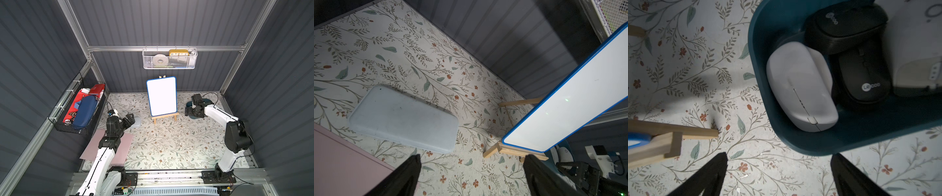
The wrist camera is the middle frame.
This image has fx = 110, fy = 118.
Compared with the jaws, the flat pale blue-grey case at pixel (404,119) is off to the left.
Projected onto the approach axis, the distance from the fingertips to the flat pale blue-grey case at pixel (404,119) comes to 12.2 centimetres.
